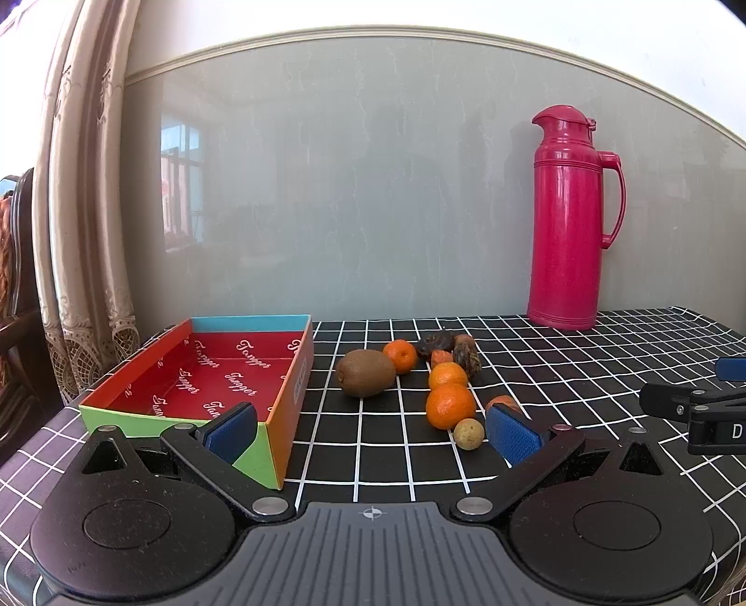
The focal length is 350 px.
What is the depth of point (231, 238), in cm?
58.0
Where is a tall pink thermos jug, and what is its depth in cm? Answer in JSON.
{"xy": [571, 238], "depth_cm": 48.3}
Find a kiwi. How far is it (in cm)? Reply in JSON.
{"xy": [366, 373], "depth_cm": 32.8}
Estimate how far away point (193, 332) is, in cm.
41.2
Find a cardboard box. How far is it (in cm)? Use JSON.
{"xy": [208, 365], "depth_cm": 40.4}
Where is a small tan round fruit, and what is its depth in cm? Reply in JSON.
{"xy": [470, 432], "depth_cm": 24.8}
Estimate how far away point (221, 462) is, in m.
0.07
